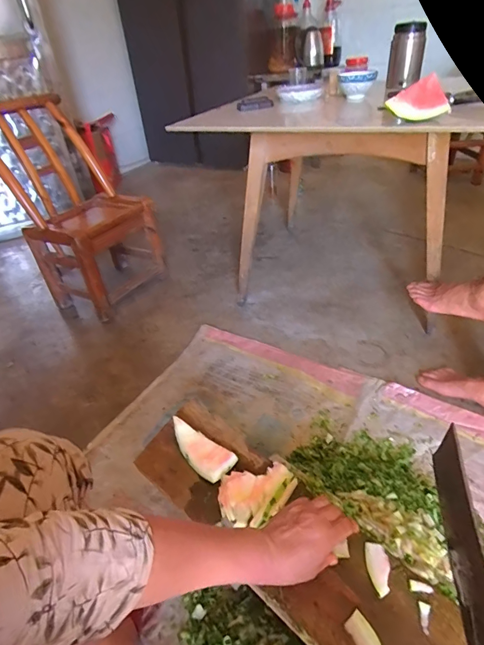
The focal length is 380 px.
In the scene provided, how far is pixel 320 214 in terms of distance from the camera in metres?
1.962

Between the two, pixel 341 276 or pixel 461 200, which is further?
pixel 461 200

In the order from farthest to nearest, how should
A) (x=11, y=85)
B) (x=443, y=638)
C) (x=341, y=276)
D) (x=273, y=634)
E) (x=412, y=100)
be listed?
(x=11, y=85) > (x=341, y=276) > (x=412, y=100) > (x=273, y=634) > (x=443, y=638)

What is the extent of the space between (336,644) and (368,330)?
3.044ft

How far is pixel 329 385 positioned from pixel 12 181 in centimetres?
128.1

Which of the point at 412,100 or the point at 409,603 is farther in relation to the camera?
the point at 412,100

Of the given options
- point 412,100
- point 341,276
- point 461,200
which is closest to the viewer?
point 412,100

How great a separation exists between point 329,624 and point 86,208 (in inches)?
58.09

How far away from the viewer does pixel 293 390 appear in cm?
105.7

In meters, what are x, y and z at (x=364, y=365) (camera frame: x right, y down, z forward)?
(0.343, 0.121, 1.065)

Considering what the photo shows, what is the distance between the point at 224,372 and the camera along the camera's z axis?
3.745ft

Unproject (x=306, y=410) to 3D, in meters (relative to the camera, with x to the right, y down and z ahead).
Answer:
(0.166, 0.226, 0.971)

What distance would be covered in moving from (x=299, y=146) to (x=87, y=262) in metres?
0.741

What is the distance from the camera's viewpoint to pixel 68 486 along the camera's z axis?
0.406 meters

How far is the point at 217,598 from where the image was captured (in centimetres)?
66.9

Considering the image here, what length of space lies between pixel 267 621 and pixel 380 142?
1.065 meters

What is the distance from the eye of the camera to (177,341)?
50.43 inches

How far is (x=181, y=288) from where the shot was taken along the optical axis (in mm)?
1523

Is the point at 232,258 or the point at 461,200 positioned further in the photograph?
the point at 461,200

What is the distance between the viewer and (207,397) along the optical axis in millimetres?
1040

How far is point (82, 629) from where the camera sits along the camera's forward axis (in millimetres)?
290

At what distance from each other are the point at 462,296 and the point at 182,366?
0.783 m

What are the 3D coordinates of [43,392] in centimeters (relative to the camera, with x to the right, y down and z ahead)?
(-58.7, 20.7, 112.0)
